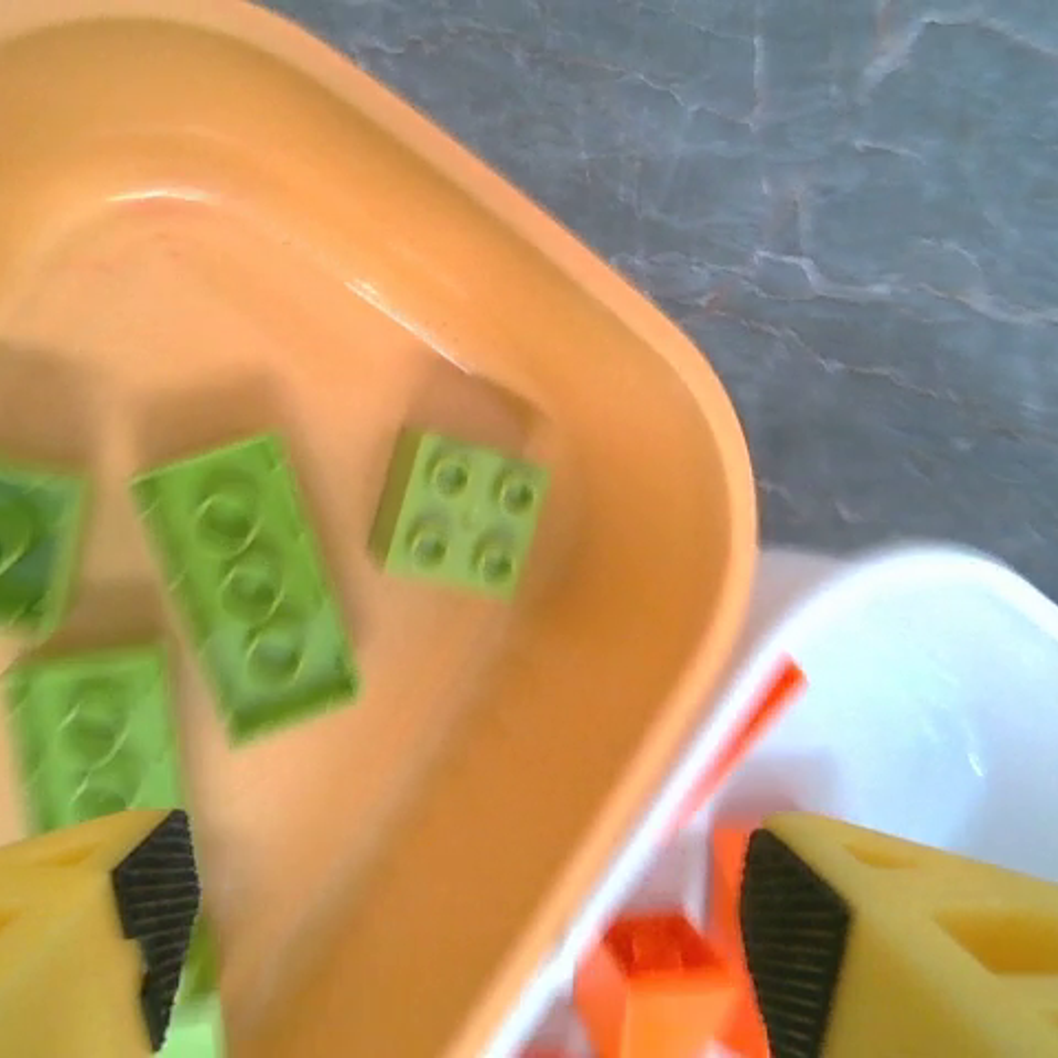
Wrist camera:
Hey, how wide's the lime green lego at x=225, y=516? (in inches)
roughly 1.2 inches

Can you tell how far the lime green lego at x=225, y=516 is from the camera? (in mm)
roughly 187 millimetres

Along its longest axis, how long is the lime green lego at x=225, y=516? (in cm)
roughly 6.2 centimetres

